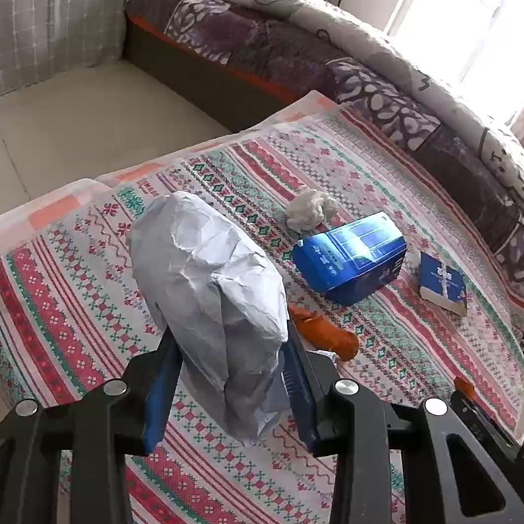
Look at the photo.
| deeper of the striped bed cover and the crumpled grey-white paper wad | striped bed cover |
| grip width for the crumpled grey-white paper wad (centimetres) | 4.1 |
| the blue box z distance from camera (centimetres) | 28.0 |
